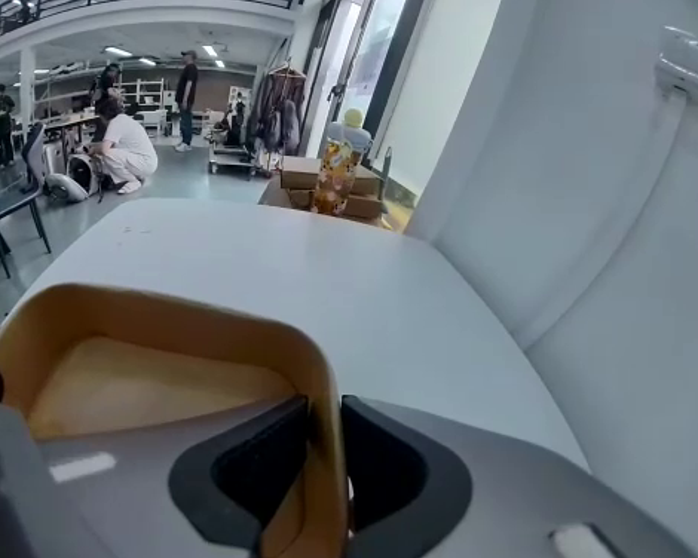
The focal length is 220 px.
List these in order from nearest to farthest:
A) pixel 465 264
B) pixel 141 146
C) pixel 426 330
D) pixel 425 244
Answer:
pixel 426 330
pixel 465 264
pixel 425 244
pixel 141 146

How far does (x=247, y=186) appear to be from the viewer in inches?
97.79

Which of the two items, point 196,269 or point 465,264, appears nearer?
point 196,269

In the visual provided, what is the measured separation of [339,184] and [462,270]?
0.994ft

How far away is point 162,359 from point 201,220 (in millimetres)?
240

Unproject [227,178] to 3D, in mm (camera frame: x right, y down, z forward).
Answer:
(-1546, -1329, 2547)

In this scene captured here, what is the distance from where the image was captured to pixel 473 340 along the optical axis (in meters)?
0.274

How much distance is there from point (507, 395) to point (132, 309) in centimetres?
35.3

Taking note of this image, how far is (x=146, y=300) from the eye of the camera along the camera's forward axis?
0.312ft

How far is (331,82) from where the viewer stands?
2.112 m

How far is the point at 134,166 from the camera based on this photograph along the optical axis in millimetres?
1810

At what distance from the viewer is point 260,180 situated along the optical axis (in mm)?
2737

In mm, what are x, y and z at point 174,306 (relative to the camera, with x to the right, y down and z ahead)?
(-94, 14, 100)

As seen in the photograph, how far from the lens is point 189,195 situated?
77.58 inches

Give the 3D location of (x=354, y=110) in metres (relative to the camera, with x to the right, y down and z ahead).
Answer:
(0.016, -0.315, 0.367)

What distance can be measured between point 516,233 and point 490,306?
13.5cm

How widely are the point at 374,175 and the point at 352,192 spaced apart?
91 mm

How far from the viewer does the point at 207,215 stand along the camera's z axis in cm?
29.3

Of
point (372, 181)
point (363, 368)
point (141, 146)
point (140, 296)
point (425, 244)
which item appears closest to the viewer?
point (140, 296)

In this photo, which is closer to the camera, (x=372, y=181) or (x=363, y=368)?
(x=363, y=368)

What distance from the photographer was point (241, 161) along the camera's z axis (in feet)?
9.083

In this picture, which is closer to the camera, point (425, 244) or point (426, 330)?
point (426, 330)

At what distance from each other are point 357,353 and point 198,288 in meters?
0.164
